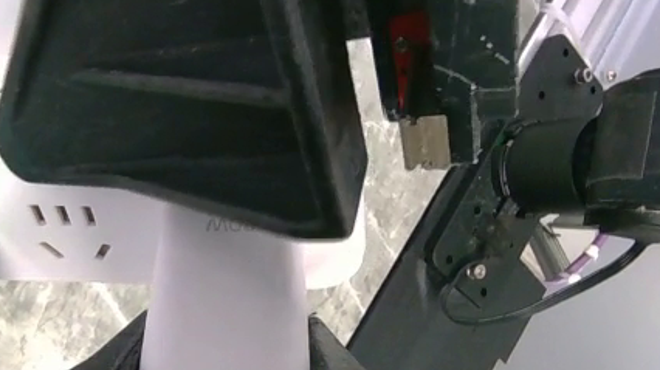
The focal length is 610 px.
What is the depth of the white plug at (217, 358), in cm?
11.0
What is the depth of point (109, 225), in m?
0.148
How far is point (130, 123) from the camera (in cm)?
10.5
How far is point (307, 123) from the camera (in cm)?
8.1
